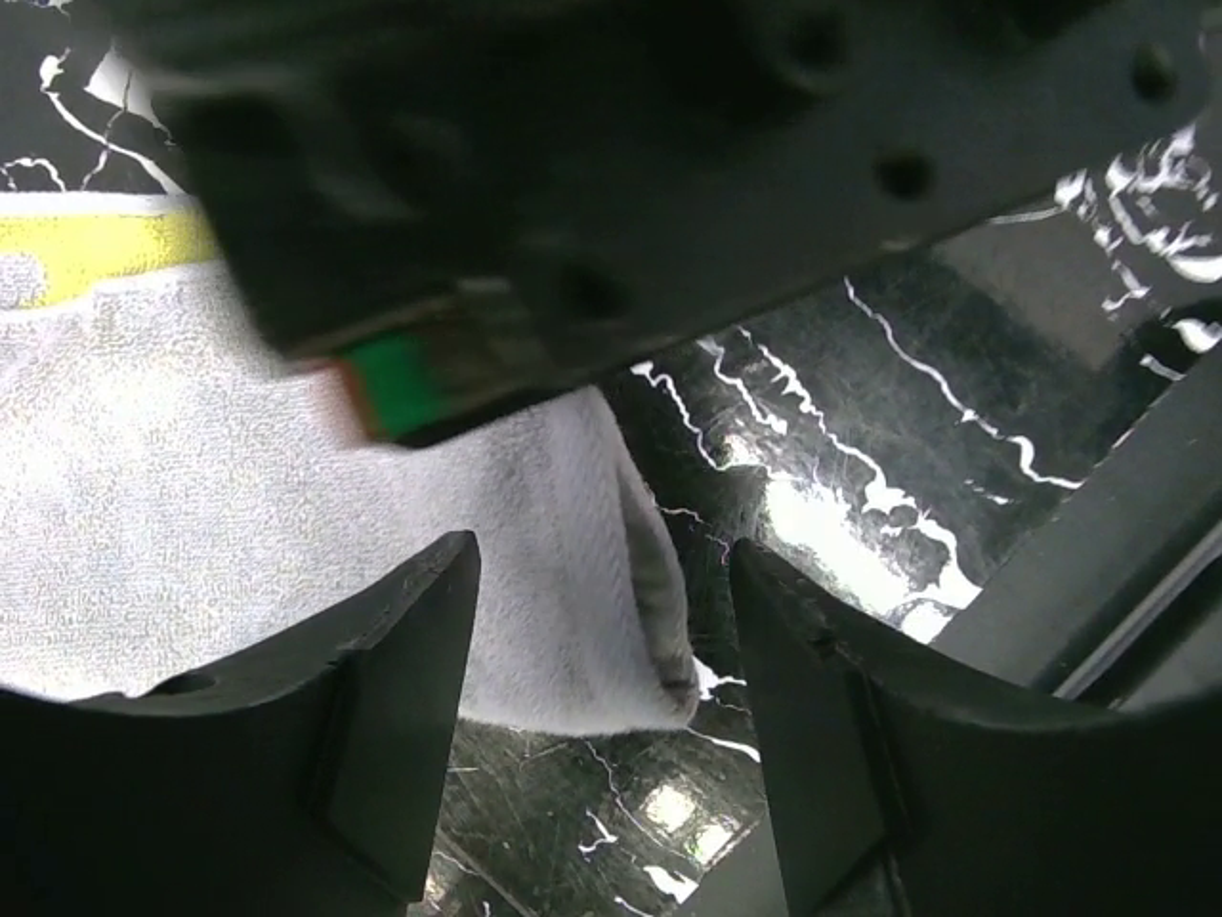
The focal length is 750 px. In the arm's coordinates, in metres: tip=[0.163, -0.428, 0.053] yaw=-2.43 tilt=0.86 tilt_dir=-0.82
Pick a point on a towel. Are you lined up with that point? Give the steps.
Towel: pixel (197, 501)
Going straight down, the gripper lands at: (611, 546)
Error right in the image: about -0.110 m
Error up in the image: about 0.009 m
Image right, in the arm's axes = (cos(yaw), sin(yaw)) = (cos(-2.43), sin(-2.43)) = (-0.757, -0.653)
Image up, in the arm's axes = (-sin(yaw), cos(yaw)) = (0.653, -0.757)
Move = error right * image right + error up * image up = -0.110 * (-0.757, -0.653) + 0.009 * (0.653, -0.757) = (0.089, 0.065) m
New position = tip + move = (0.163, -0.428) + (0.089, 0.065) = (0.252, -0.363) m
Distance to move = sqrt(0.089^2 + 0.065^2) = 0.110 m
Lined up (within 0.02 m)? 0.110 >= 0.02, so no
